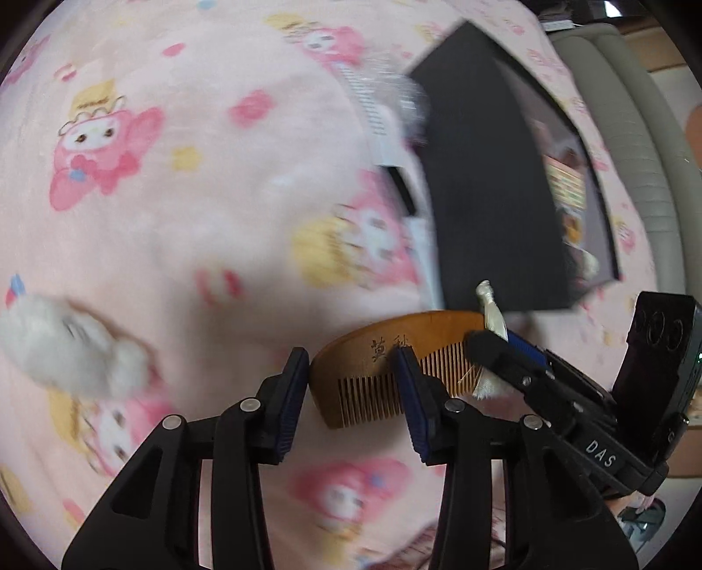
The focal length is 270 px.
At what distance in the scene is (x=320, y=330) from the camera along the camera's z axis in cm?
16.0

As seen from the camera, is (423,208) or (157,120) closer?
(157,120)

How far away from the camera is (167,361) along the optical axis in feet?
0.396

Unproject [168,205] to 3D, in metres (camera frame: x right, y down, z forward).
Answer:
(-0.103, -0.050, 0.125)

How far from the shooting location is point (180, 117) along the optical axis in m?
0.125

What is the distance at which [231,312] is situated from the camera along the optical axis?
0.139 metres

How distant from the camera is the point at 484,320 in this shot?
0.154 m

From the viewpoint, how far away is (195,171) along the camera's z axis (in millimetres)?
132

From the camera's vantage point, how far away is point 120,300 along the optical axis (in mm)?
111

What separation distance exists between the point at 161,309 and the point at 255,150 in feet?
0.370

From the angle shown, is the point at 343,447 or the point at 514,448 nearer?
the point at 514,448

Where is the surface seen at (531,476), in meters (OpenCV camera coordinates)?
(0.049, 0.049, 0.047)

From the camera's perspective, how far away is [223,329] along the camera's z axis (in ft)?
0.449

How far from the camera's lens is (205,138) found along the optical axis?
0.135 metres

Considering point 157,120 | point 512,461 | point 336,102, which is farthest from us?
point 336,102

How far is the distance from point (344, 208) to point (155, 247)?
121 mm

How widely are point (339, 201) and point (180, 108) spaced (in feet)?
0.441

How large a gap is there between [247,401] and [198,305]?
0.078m

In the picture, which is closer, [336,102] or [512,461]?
[512,461]

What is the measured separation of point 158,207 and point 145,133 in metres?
0.058

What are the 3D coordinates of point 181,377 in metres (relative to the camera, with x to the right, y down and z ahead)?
(-0.091, 0.046, 0.124)

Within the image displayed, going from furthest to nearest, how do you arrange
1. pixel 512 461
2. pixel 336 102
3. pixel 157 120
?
pixel 336 102, pixel 157 120, pixel 512 461

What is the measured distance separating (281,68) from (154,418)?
0.864 ft
